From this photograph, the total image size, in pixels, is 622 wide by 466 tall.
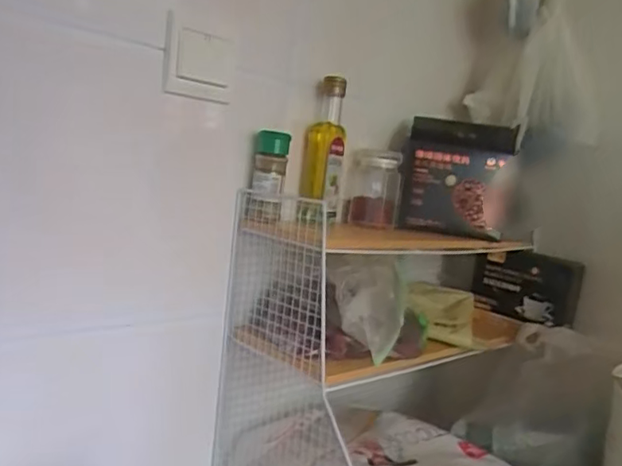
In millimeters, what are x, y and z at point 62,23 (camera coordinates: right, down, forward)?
(-235, -198, 552)

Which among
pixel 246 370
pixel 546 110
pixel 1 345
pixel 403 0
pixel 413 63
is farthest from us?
pixel 413 63

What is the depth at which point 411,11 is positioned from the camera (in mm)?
1000

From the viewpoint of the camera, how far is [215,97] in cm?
67.2

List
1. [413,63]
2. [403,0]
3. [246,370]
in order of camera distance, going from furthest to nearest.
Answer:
[413,63] → [403,0] → [246,370]

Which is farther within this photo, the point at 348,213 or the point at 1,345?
the point at 348,213

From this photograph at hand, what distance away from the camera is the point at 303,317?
0.633 meters

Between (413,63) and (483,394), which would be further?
(413,63)

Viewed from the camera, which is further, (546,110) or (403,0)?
(403,0)

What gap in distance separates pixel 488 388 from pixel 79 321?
0.577 meters

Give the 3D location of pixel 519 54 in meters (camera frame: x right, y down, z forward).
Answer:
(0.312, -0.267, 0.873)

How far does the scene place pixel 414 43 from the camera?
112.1 centimetres

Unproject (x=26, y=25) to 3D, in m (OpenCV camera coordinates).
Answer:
(-0.257, -0.188, 0.529)

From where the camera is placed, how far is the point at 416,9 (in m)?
0.999

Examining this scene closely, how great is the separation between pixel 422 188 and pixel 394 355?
0.261m

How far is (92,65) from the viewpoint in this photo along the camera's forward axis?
58.4 centimetres

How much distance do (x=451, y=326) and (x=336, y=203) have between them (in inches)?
8.82

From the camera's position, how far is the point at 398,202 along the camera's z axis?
0.820 metres

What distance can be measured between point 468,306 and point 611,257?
0.226 meters

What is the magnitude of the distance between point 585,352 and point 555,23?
1.566ft

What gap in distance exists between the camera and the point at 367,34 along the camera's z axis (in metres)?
1.020

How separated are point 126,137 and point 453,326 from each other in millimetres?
489

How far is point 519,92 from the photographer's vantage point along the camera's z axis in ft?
2.836
